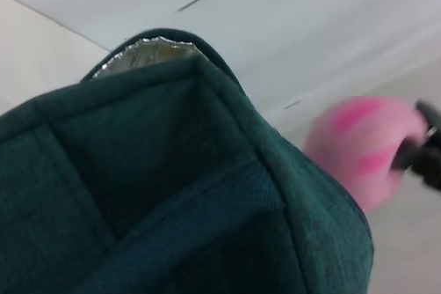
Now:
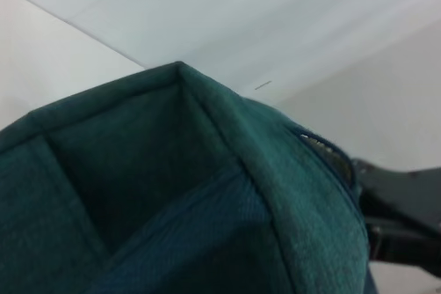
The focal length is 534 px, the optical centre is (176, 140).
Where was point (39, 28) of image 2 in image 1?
[89, 59]
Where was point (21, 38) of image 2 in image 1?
[75, 68]
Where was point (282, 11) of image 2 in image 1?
[308, 39]
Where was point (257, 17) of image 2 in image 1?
[285, 44]
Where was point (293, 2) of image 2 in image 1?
[319, 30]
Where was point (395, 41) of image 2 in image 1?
[424, 63]
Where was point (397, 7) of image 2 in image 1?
[423, 33]
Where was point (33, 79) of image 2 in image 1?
hidden
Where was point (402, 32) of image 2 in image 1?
[431, 55]
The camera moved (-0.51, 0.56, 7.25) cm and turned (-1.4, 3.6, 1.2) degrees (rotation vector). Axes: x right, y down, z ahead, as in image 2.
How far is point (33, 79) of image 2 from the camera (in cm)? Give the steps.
In image 1: hidden, so can't triangulate
Depth by eye: about 47.0 cm
